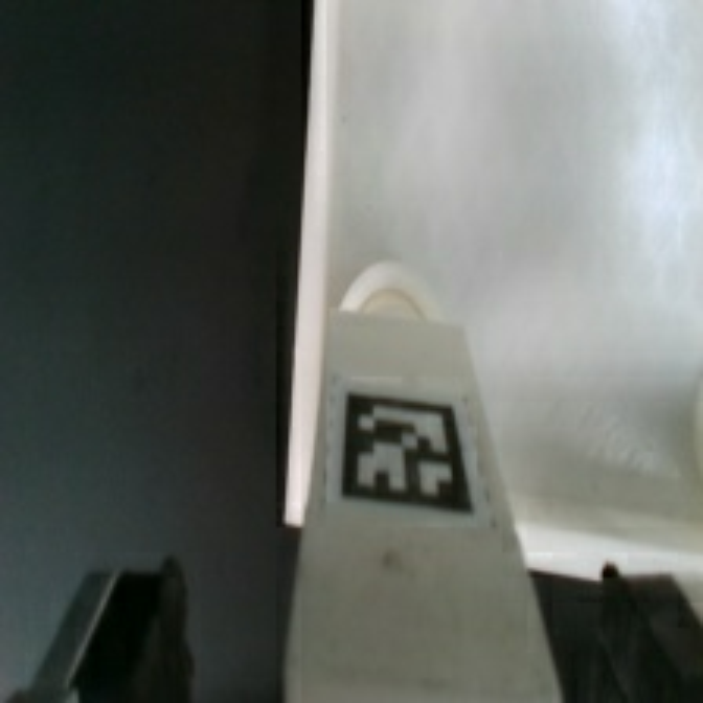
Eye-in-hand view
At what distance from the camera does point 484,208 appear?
roughly 6.0 inches
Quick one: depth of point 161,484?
roughly 6.2 inches
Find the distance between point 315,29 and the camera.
roughly 6.0 inches
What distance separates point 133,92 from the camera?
roughly 6.1 inches
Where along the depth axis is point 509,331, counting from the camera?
roughly 6.1 inches
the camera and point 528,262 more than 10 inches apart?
no
